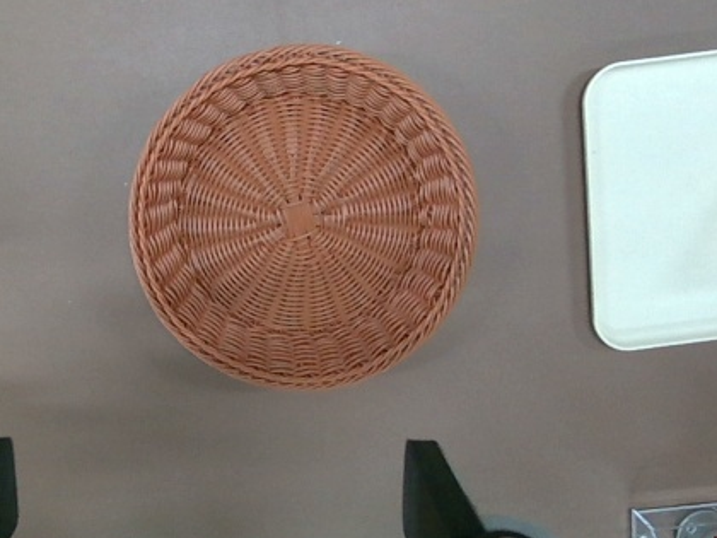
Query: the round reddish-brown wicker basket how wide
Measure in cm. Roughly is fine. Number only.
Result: 29
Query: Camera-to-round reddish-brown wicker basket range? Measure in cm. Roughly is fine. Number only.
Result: 59
